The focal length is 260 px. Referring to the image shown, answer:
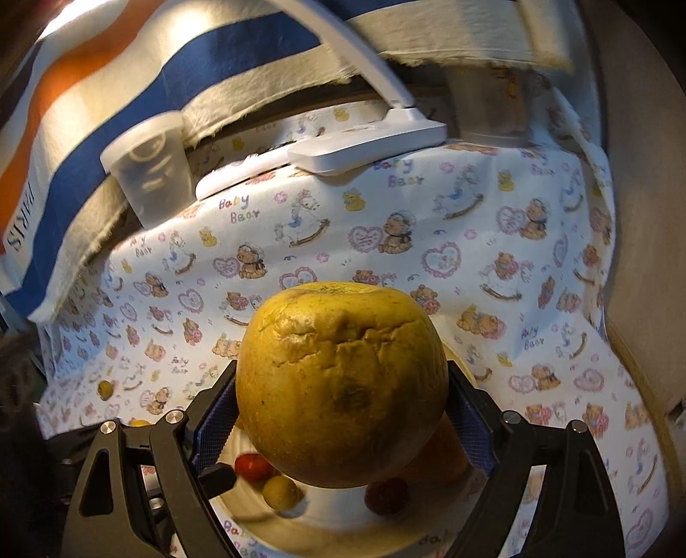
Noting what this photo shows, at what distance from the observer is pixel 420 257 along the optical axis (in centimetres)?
22.2

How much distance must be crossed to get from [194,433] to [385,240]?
191 mm

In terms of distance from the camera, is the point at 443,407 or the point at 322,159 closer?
the point at 443,407

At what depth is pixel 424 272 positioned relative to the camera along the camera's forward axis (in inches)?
8.96

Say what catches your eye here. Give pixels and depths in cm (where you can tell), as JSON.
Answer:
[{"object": "clear plastic cup", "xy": [148, 174]}, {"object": "large yellow grapefruit", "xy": [341, 381], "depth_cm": 7.2}]

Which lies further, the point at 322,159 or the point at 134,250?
the point at 134,250

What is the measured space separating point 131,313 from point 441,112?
1.507 ft

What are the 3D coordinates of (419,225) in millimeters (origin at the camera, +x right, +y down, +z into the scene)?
(63, -53, 204)

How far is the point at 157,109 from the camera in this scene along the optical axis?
0.197 m

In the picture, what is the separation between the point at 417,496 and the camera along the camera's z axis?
4.34 inches

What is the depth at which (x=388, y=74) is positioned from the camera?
16.2 cm

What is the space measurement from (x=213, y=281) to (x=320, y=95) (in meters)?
0.235

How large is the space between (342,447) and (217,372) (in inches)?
8.56

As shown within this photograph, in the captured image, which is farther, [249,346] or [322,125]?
[322,125]

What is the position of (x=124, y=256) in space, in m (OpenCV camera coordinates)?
(-0.247, -0.038, 0.221)

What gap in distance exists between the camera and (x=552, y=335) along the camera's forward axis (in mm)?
208

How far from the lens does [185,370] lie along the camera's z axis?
0.818 ft

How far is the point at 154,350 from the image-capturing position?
0.926ft
